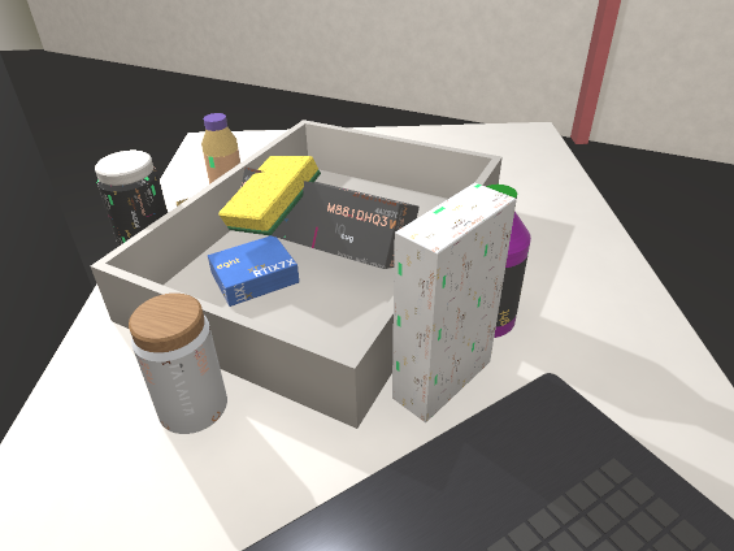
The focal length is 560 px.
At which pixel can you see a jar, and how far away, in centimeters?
[178, 361], 42.3 centimeters

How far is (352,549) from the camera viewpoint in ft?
1.29

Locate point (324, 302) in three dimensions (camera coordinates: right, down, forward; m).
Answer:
(-0.048, 0.028, 0.610)

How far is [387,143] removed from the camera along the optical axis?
770 millimetres

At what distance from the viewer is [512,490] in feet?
1.40

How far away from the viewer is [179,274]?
0.65m

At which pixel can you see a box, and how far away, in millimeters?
[344,222], 610 millimeters

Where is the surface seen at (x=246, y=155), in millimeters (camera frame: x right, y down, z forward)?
(-199, -199, 903)

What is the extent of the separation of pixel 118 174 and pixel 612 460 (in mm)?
547

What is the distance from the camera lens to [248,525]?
419 millimetres

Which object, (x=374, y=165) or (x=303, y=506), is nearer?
(x=303, y=506)

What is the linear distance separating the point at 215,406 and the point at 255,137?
0.60m

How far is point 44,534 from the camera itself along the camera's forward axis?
41.3 cm

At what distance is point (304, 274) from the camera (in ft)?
2.12

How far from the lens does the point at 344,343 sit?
560 mm

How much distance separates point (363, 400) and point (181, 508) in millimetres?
164

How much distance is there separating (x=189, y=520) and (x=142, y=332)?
0.477 ft
